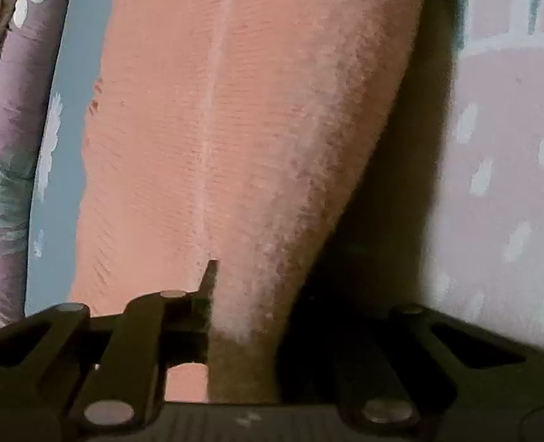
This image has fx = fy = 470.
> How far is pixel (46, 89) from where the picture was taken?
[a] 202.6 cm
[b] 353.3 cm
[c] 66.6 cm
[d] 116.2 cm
c
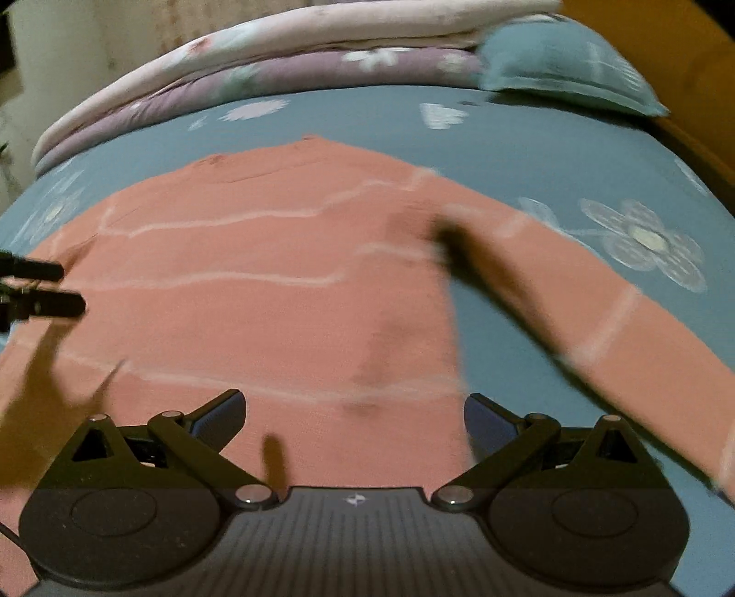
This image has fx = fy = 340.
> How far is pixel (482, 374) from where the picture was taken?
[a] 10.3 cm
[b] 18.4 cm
b
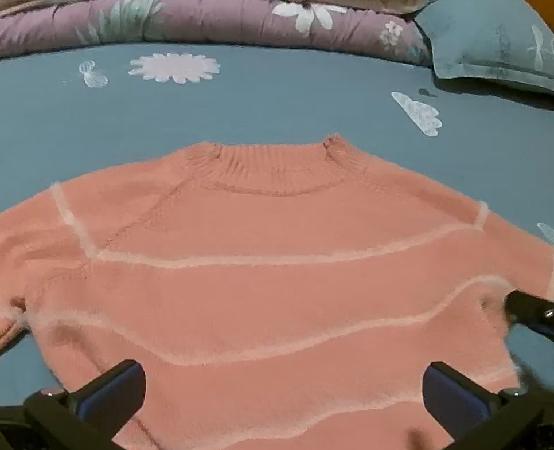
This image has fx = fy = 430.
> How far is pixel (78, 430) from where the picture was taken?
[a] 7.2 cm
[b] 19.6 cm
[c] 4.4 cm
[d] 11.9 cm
a
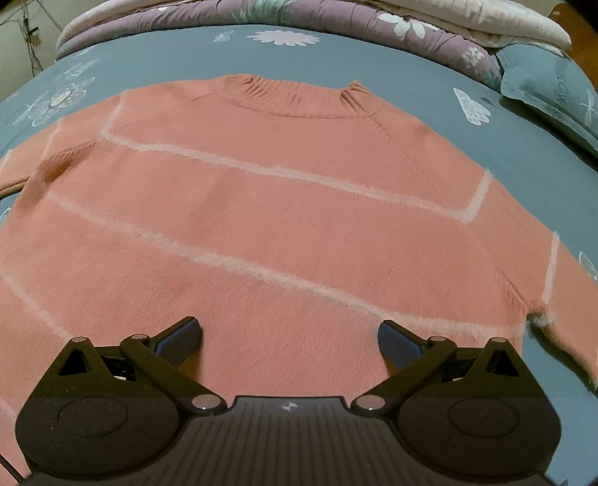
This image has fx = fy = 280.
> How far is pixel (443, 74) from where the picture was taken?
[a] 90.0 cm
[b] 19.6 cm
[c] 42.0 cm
c
